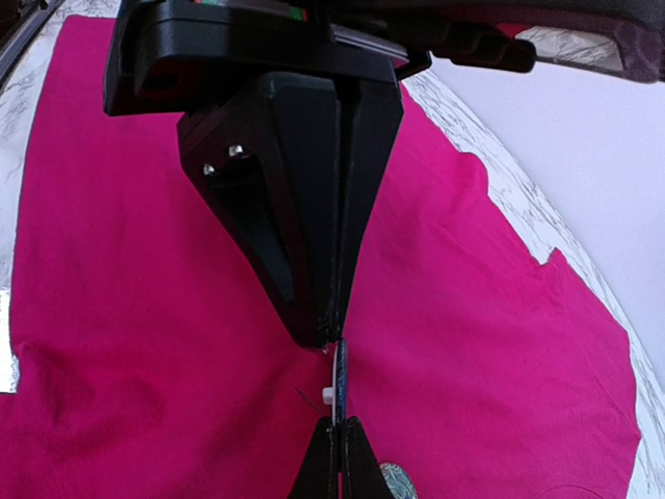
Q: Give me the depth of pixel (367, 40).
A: I'd say 9.2 centimetres.
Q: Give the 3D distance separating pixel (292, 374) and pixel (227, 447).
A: Approximately 4.5 centimetres.
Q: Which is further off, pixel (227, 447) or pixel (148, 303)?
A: Pixel (148, 303) sits farther back.
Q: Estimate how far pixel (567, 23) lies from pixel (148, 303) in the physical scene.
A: My estimate is 16.9 centimetres.
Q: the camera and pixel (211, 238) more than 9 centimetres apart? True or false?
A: True
